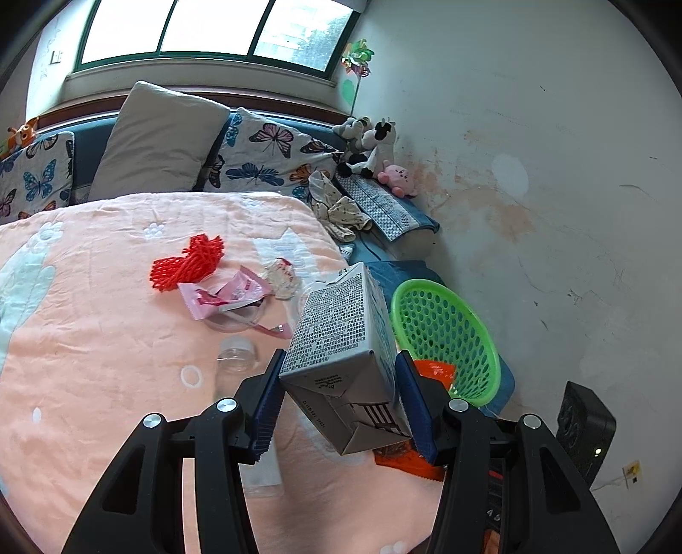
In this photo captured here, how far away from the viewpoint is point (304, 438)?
242 mm

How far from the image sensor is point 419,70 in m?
1.01

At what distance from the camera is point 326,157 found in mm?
1198

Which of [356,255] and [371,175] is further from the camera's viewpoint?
[371,175]

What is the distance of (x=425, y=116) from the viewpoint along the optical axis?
108.1cm

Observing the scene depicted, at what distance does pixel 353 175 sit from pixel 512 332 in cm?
107.3

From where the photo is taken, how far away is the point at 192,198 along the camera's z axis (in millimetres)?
457

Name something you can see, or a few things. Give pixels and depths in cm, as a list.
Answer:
- milk carton (341, 337): 10.7 cm

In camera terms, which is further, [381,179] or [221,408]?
[381,179]

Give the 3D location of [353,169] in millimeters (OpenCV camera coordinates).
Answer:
(69, -625, 1267)

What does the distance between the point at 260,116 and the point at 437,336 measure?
114.4 cm

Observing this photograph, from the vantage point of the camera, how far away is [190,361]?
252mm

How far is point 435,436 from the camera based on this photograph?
6.5 centimetres

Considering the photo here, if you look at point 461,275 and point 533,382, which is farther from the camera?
point 461,275

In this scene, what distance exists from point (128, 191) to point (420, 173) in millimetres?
1342

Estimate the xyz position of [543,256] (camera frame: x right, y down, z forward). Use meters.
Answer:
(0.770, -0.126, 0.769)

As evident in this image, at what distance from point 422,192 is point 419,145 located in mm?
259

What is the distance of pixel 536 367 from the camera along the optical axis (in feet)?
2.67
